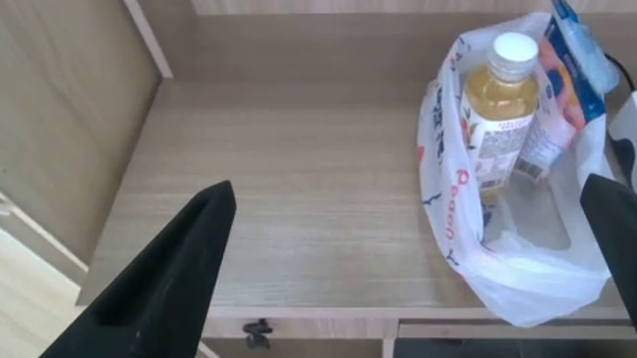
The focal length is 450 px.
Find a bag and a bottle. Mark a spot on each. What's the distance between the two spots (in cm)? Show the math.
Bag: pixel (526, 259), depth ~ 33.7 cm
Bottle: pixel (502, 95), depth ~ 36.9 cm
Gap in the image plane ~ 13.2 cm
Depth gap = 36.9 - 33.7 = 3.2 cm
Straight-line distance = sqrt(gap in the image plane**2 + depth gap**2) = sqrt(13.2**2 + 3.2**2) = 13.6 cm
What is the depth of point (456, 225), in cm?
37.1
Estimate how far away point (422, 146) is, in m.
0.485
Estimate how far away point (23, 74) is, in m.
0.382
